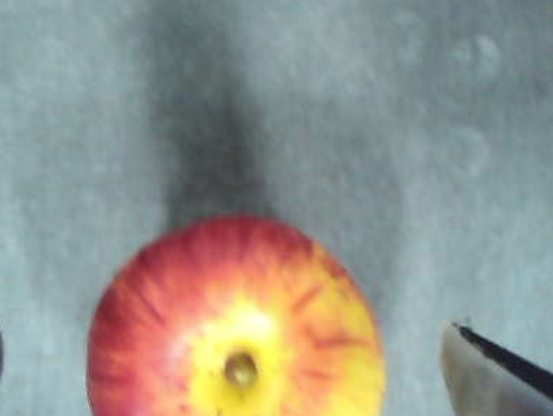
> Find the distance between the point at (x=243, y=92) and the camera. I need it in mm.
202 mm
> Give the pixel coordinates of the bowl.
not in frame
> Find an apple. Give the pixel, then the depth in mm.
(x=235, y=367), 144 mm
